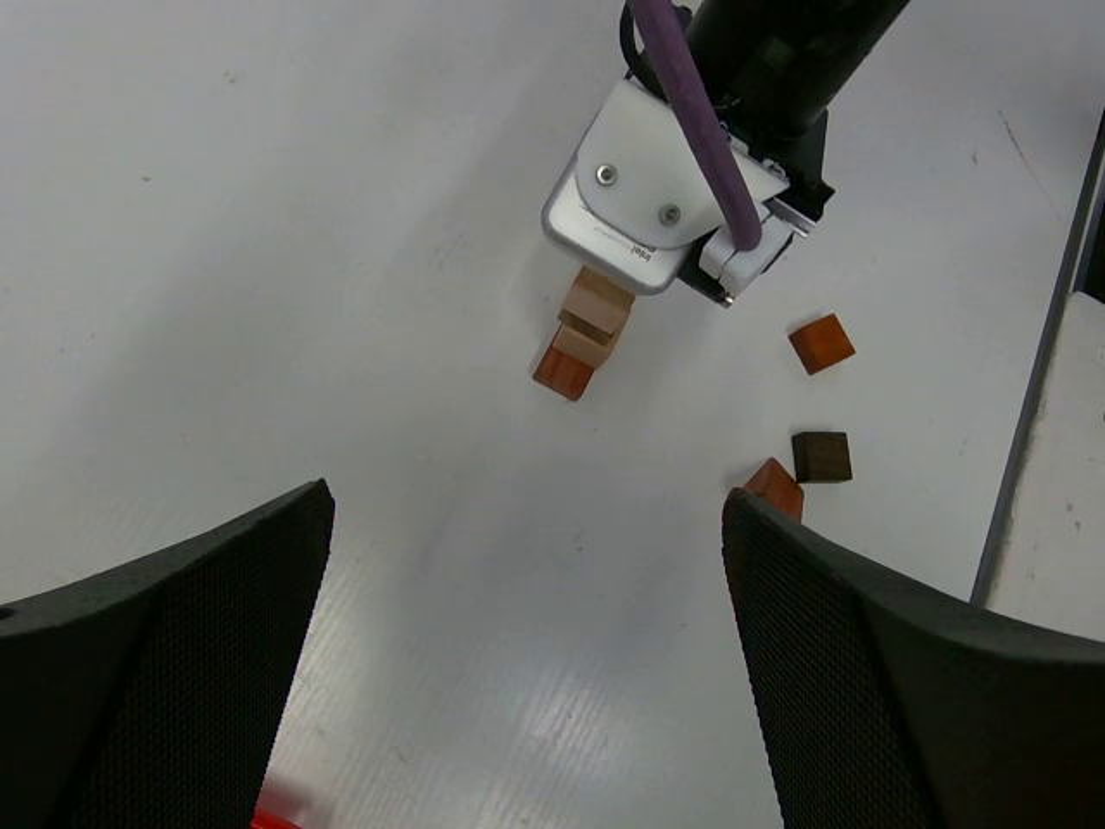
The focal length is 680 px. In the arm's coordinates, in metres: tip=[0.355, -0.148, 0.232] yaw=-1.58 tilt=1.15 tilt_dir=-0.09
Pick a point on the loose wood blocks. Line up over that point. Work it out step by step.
Loose wood blocks: pixel (820, 456)
Spot straight below the gripper: (468, 560)
Offset right in the picture ≈ 0.206 m
Offset up in the picture ≈ 0.065 m
Picture right, in the arm's axes = (cos(yaw), sin(yaw)) = (cos(-1.58), sin(-1.58)) = (-0.009, -1.000)
Picture up, in the arm's axes = (-sin(yaw), cos(yaw)) = (1.000, -0.009)
Move = offset right × picture right + offset up × picture up = 0.206 × (-0.009, -1.000) + 0.065 × (1.000, -0.009) = (0.063, -0.207) m
New position = tip + move = (0.355, -0.148) + (0.063, -0.207) = (0.418, -0.355) m
Length of the move = √(0.063² + (-0.207)²) = 0.216 m
Lined up before moving (within 0.02 m)? 0.216 ≥ 0.02, so no
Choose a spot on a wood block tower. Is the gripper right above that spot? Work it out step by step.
Wood block tower: pixel (584, 339)
Spot straight below the gripper: (468, 560)
Offset right in the picture ≈ 0.053 m
Offset up in the picture ≈ 0.113 m
Picture right, in the arm's axes = (cos(yaw), sin(yaw)) = (cos(-1.58), sin(-1.58)) = (-0.009, -1.000)
Picture up, in the arm's axes = (-sin(yaw), cos(yaw)) = (1.000, -0.009)
Move = offset right × picture right + offset up × picture up = 0.053 × (-0.009, -1.000) + 0.113 × (1.000, -0.009) = (0.113, -0.054) m
New position = tip + move = (0.355, -0.148) + (0.113, -0.054) = (0.468, -0.202) m
Length of the move = √(0.113² + (-0.054)²) = 0.125 m
Lined up (within 0.02 m)? 0.125 ≥ 0.02, so no
